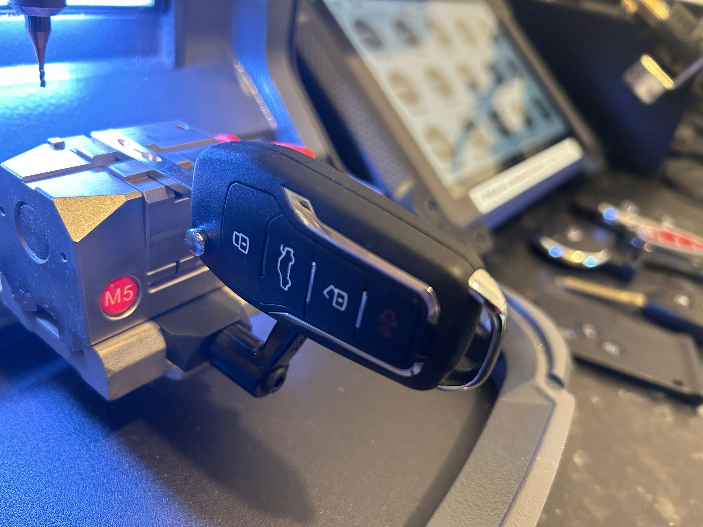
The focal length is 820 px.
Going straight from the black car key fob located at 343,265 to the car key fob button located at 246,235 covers 2.5 cm.
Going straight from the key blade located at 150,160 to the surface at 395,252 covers 7.4 cm.
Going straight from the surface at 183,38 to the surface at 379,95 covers 7.3 cm.
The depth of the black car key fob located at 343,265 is 16.1 cm.
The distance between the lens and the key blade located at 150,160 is 19.9 cm.
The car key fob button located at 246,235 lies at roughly 17.4 cm from the camera.
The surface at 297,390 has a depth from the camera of 22.8 cm.
